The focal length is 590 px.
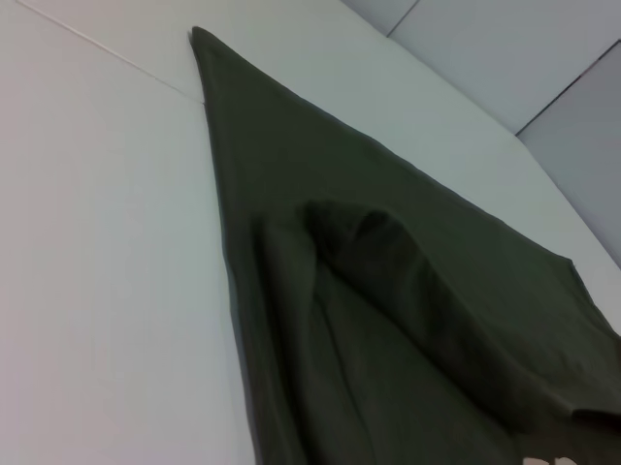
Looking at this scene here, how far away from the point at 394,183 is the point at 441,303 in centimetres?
19.4

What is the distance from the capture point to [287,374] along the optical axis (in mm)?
240

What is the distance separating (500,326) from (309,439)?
0.827ft

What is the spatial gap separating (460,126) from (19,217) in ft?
2.601

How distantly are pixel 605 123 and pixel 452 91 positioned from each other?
0.290 metres

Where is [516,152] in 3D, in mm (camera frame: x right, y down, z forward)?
(388, -154, 1087)

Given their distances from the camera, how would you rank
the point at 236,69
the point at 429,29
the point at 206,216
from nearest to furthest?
the point at 206,216, the point at 236,69, the point at 429,29

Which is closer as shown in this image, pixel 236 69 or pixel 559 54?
pixel 236 69

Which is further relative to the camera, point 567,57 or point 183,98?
point 567,57

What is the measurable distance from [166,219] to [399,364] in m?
0.142

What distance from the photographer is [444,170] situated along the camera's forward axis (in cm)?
66.6

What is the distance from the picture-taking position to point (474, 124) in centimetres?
101.0

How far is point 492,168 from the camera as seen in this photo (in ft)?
2.806

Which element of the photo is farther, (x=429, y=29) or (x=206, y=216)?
(x=429, y=29)

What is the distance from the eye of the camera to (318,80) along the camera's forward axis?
0.581 metres

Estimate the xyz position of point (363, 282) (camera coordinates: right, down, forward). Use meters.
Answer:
(0.033, 0.025, 0.327)

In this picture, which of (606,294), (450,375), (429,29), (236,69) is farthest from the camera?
(429,29)

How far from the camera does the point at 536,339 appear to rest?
0.463 m

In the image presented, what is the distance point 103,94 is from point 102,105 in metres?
0.010

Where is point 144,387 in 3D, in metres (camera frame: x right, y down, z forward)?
(-0.053, 0.050, 0.197)

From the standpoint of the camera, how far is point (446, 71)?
1096 millimetres

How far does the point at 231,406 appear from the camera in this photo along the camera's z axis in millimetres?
216

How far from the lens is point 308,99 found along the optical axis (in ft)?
1.703
